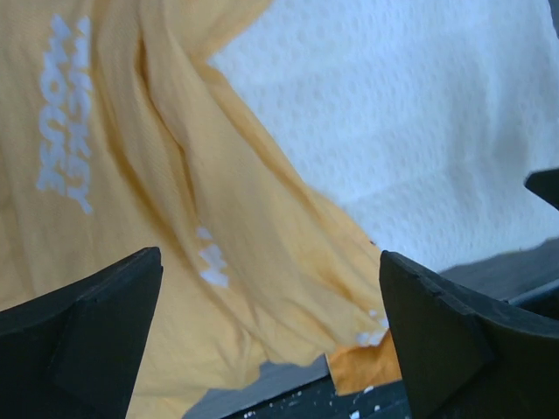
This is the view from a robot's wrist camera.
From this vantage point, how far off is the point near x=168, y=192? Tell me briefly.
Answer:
Depth: 0.273 m.
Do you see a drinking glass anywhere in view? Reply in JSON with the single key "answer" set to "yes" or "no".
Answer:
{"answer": "no"}
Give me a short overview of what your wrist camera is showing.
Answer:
A wrinkled tan-yellow cloth with pale printed lettering covers the left and centre of the view, beside a pale, textured fabric at the upper right. A small patch of orange shows near the bottom, over a grey and dark surface. Black gripper fingers reach in from the lower edge.
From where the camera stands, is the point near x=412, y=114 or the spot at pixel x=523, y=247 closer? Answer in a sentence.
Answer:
The point near x=412, y=114 is closer to the camera.
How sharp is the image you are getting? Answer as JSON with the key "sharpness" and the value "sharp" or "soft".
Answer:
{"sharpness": "soft"}
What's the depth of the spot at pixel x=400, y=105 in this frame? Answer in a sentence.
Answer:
Its depth is about 0.335 m.
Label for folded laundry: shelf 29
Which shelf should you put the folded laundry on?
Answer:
Shelf 29
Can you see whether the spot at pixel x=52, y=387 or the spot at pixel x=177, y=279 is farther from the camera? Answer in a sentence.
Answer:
The spot at pixel x=177, y=279 is deeper.
